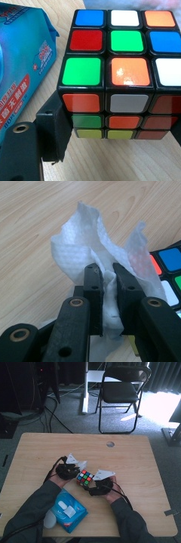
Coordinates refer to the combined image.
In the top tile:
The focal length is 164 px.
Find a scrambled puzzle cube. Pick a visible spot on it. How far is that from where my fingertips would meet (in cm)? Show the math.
Where the fingertips would meet: pixel (116, 103), depth: about 11.2 cm
Scrambled puzzle cube: pixel (125, 68), depth: about 6.3 cm
Ahead = object depth - fingertip depth = 6.3 - 11.2 = -4.9 cm
Right of the fingertips: about 0.0 cm
Down from the fingertips: about -1.7 cm
Straight-line distance = sqrt(ahead^2 + right^2 + down^2) = sqrt((-4.9)^2 + 0.0^2 + (-1.7)^2) = 5.2 cm
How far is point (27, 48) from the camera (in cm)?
15.2
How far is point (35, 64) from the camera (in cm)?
16.5
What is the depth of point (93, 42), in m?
0.071
